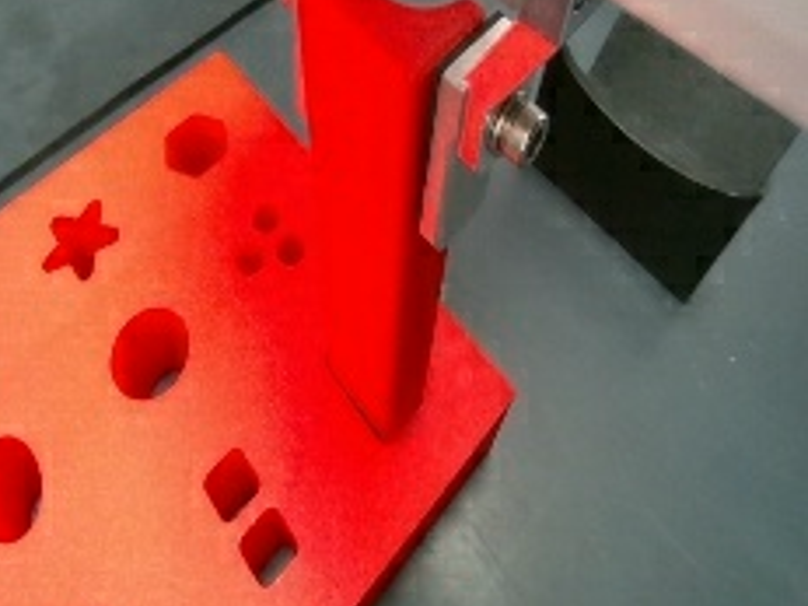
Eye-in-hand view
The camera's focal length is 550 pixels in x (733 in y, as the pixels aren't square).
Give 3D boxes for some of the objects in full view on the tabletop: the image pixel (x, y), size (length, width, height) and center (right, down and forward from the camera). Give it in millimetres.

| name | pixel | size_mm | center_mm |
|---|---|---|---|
| black curved object | [673, 225] | [114, 11, 60] | [124, -58, 325] |

